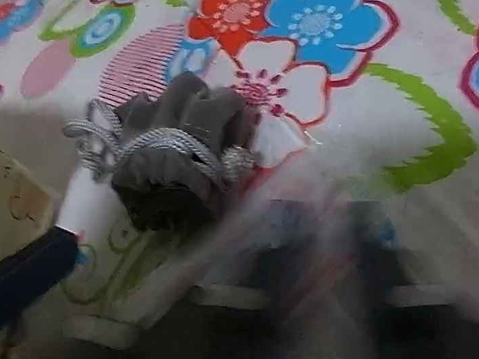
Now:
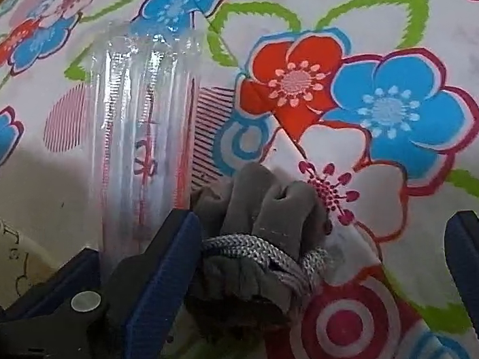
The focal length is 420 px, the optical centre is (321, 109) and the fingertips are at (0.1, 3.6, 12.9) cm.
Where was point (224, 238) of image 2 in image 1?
[152, 133]
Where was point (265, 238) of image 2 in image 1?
[189, 132]
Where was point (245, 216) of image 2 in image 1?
[173, 115]
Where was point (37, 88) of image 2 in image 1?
[14, 54]
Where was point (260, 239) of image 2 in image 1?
[184, 132]
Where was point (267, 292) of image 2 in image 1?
[187, 179]
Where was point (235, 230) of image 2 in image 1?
[161, 125]
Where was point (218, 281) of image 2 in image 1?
[143, 170]
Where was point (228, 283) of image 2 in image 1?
[153, 172]
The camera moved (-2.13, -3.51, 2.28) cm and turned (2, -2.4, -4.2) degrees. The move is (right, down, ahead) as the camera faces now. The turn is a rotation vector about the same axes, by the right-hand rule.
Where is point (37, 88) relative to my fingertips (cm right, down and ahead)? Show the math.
In image 1: (14, 54)
Lens distortion: too large to triangulate
Estimated depth ≈ 25.0 cm
Right of the camera ≈ -20.4 cm
Down from the camera ≈ -1.6 cm
Offset = (right, down, depth) - fingertips = (-20.4, -1.6, 25.0) - (0.1, 3.6, 12.9) = (-20.5, -5.2, 12.1) cm
Between the fingers? no
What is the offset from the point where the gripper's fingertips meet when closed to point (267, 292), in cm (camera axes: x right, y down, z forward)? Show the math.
In image 1: (187, 179)
Lens distortion: too large to triangulate
Estimated depth ≈ 11.7 cm
Right of the camera ≈ -1.6 cm
Down from the camera ≈ 5.5 cm
Offset = (right, down, depth) - fingertips = (-1.6, 5.5, 11.7) - (0.1, 3.6, 12.9) = (-1.7, 1.9, -1.2) cm
Between the fingers? maybe
